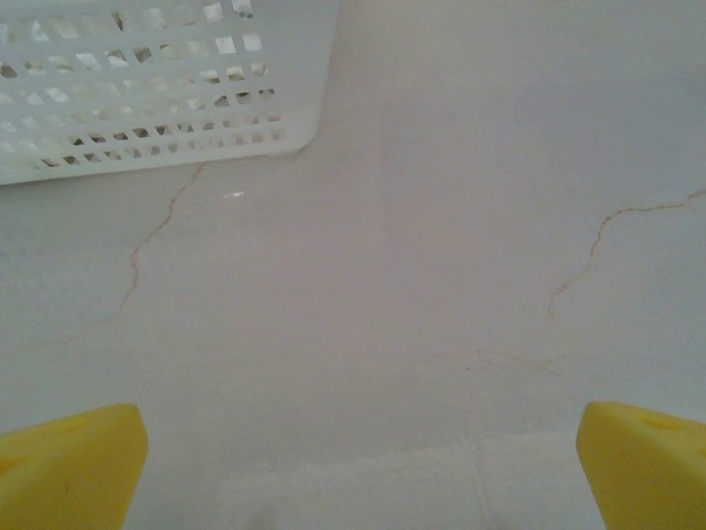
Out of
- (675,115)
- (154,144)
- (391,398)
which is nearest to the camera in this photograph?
(391,398)

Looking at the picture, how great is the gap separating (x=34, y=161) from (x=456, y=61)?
25.2 cm

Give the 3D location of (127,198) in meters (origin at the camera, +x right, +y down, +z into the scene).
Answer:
(-0.118, -0.035, 0.226)

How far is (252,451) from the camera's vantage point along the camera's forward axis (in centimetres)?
14.7

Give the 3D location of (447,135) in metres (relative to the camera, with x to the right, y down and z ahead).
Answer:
(0.052, -0.072, 0.241)

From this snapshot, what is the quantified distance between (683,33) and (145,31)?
33.8 centimetres

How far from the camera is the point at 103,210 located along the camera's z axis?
8.70 inches

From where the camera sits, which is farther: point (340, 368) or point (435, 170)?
point (435, 170)

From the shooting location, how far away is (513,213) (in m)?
0.20

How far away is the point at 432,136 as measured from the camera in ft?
0.79

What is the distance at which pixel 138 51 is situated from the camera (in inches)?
6.18

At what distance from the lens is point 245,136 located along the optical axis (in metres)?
0.21

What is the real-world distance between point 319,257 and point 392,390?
68 millimetres

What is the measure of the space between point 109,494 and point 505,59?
309mm

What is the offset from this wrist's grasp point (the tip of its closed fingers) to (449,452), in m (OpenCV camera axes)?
(0.030, 0.027, 0.049)

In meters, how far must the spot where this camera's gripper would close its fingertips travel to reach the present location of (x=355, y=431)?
0.06

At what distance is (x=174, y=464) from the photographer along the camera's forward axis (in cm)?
14.5

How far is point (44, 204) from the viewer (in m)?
0.23

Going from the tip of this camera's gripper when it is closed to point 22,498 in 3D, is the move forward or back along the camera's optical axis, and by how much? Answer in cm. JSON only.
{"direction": "back", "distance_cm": 3.1}

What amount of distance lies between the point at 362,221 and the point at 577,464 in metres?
0.13

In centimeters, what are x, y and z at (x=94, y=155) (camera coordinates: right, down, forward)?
(-13.0, -5.5, 21.6)

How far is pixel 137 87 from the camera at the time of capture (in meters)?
0.17

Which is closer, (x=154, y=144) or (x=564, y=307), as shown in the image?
(x=564, y=307)

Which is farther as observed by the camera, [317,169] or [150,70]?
[317,169]

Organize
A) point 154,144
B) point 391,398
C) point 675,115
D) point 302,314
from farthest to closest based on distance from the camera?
point 675,115 → point 154,144 → point 302,314 → point 391,398

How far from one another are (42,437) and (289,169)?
177mm

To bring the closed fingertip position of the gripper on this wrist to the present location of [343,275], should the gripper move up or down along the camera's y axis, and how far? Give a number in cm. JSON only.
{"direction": "up", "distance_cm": 3.0}
